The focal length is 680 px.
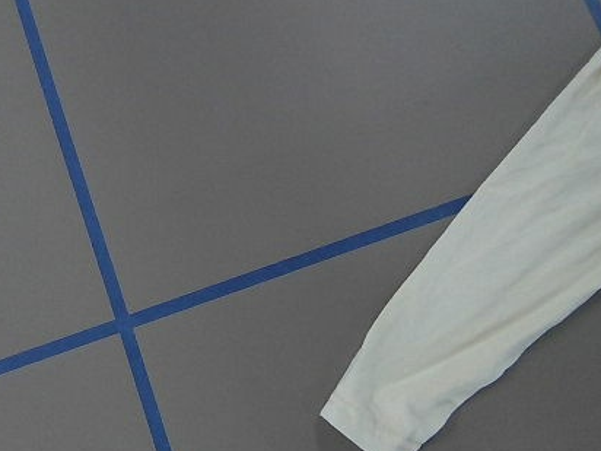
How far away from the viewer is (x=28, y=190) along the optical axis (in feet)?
1.61

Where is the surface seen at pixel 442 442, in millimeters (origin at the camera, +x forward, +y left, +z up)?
(462, -96, -147)

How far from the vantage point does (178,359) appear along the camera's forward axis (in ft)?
1.53

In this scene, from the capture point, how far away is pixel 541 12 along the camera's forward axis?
0.53 m

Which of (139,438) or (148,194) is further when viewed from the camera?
(148,194)

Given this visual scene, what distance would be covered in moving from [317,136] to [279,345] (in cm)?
15.5

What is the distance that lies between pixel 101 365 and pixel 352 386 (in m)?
0.17

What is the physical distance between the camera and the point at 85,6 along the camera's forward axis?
0.52 meters

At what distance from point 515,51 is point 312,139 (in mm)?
163

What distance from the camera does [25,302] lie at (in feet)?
1.55

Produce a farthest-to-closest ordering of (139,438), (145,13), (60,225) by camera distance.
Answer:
(145,13)
(60,225)
(139,438)

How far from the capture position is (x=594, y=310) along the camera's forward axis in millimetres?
484

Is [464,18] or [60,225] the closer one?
[60,225]

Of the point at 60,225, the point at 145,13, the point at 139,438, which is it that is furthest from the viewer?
the point at 145,13

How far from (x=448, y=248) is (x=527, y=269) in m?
0.06

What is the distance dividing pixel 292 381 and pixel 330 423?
0.04 meters

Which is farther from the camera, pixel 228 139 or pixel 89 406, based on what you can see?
pixel 228 139

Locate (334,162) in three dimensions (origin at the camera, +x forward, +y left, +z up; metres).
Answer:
(0.501, -0.024, 0.045)

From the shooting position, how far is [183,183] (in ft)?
1.62

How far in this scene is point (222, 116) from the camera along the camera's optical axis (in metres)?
0.51

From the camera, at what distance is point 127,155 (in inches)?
19.59

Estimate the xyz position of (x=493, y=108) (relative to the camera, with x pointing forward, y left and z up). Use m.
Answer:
(0.513, -0.139, 0.084)

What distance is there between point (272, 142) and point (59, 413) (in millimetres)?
247
